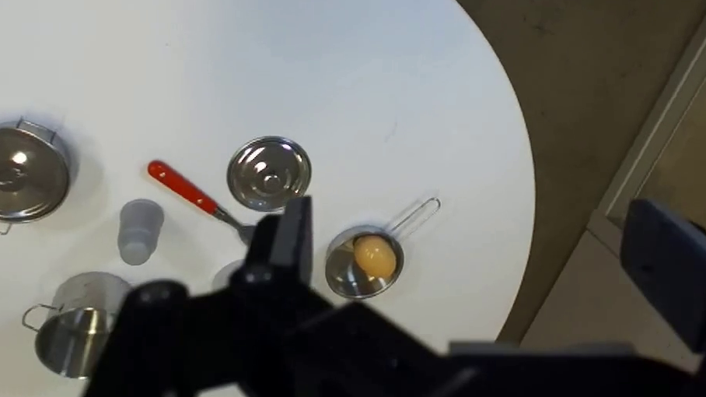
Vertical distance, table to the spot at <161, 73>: 0.0 in
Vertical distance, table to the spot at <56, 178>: 1.5 in
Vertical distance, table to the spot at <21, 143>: 1.5 in
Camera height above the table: 22.6 in
